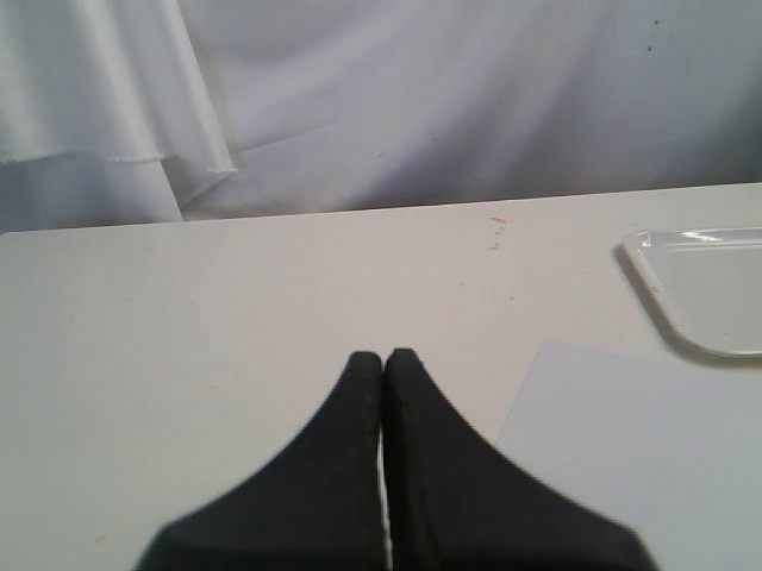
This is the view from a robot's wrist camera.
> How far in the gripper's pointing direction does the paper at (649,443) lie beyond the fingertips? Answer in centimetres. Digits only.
19.4
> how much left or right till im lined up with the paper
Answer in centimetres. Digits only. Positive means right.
16.1
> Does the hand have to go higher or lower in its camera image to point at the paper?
down
